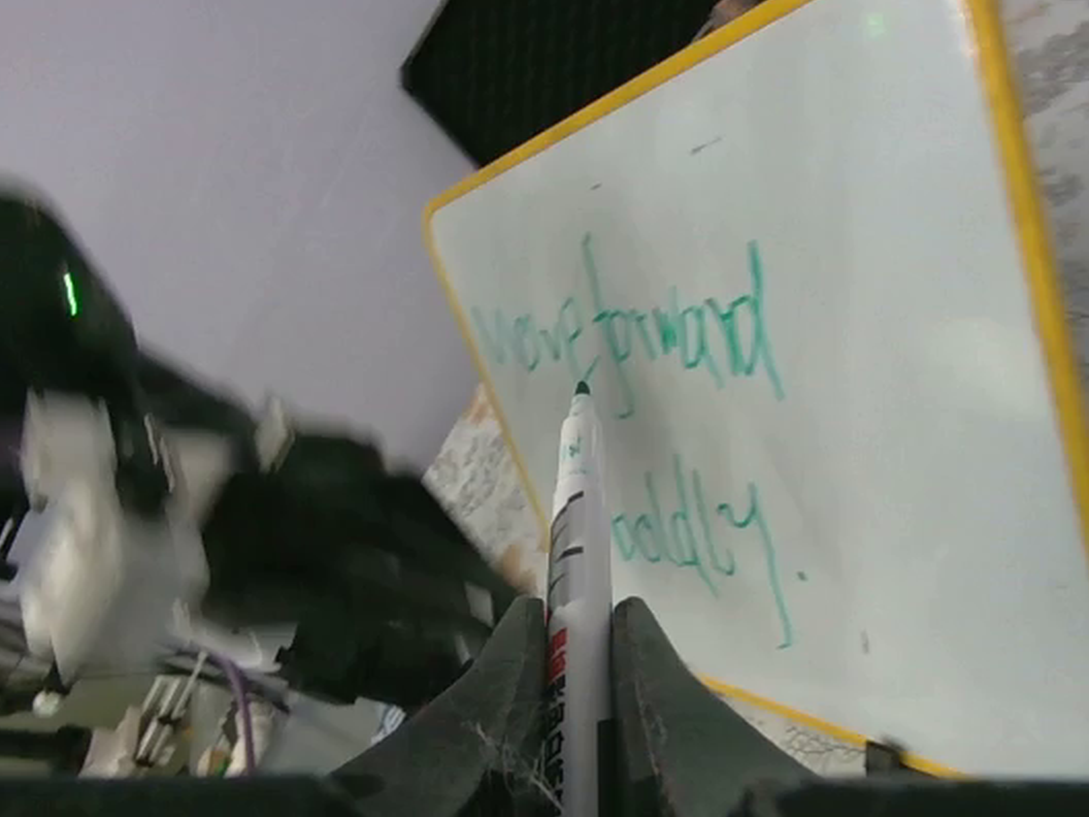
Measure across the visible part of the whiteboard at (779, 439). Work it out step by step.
Real size ≈ 27.2 cm
Edge pixels: (693, 47), (844, 728)
Apparent size = √((844 − 693)² + (728 − 47)²) = 698 px
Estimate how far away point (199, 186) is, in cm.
81.0
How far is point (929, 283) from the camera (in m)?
0.249
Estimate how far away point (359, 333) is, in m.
0.924
